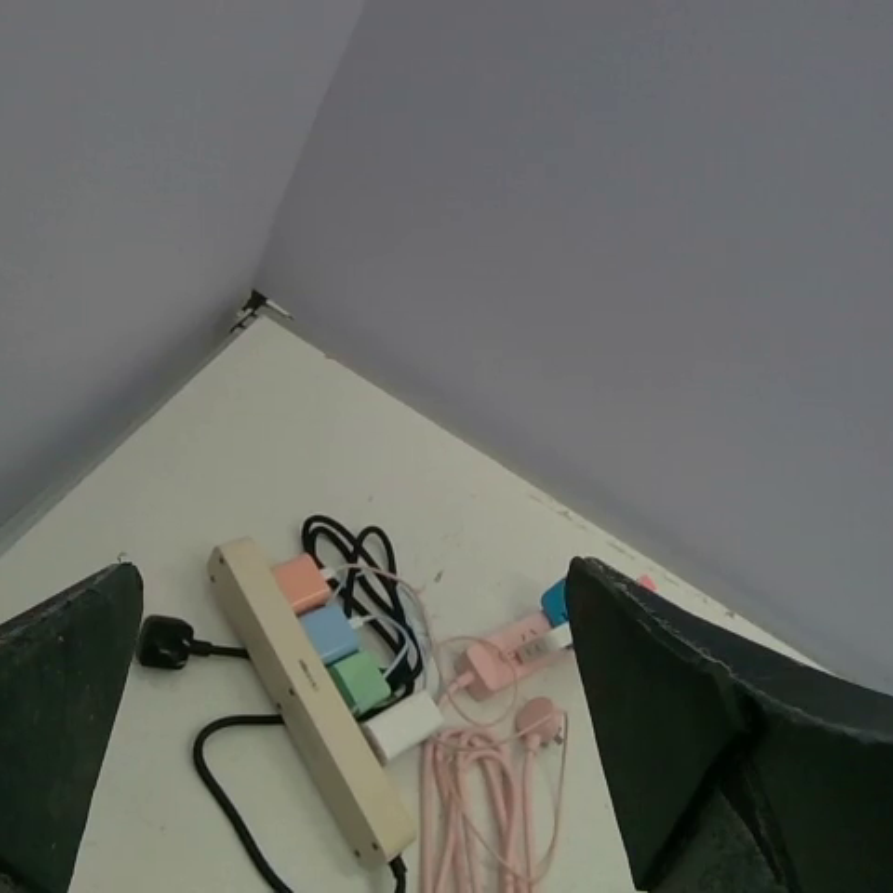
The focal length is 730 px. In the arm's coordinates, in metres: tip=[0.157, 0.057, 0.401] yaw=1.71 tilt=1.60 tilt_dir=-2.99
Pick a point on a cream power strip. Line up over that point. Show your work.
Cream power strip: at (346, 782)
Going straight down, the gripper lands: below the picture
Gap right in the picture: about 0.133 m
Gap up in the picture: about 0.087 m
Picture right, in the arm's axes = (cos(yaw), sin(yaw)) = (cos(1.71), sin(1.71)) = (-0.139, 0.990)
Picture up, in the arm's axes = (-sin(yaw), cos(yaw)) = (-0.990, -0.139)
Move = gap right * picture right + gap up * picture up = 0.133 * (-0.139, 0.990) + 0.087 * (-0.990, -0.139) = (-0.105, 0.120) m
Goal = tip + move = (0.157, 0.057) + (-0.105, 0.120) = (0.052, 0.177) m
Distance to move = sqrt((-0.105)^2 + 0.120^2) = 0.159 m
Lined up before the move (within 0.02 m)? 0.159 >= 0.02, so no
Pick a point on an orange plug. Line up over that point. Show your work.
Orange plug: at (304, 583)
Going straight down, the gripper lands: below the picture
Gap right in the picture: about 0.093 m
Gap up in the picture: about 0.235 m
Picture right, in the arm's axes = (cos(yaw), sin(yaw)) = (cos(1.71), sin(1.71)) = (-0.139, 0.990)
Picture up, in the arm's axes = (-sin(yaw), cos(yaw)) = (-0.990, -0.139)
Move = gap right * picture right + gap up * picture up = 0.093 * (-0.139, 0.990) + 0.235 * (-0.990, -0.139) = (-0.246, 0.059) m
Goal = tip + move = (0.157, 0.057) + (-0.246, 0.059) = (-0.089, 0.116) m
Distance to move = sqrt((-0.246)^2 + 0.059^2) = 0.253 m
Lined up before the move (within 0.02 m)? 0.253 >= 0.02, so no
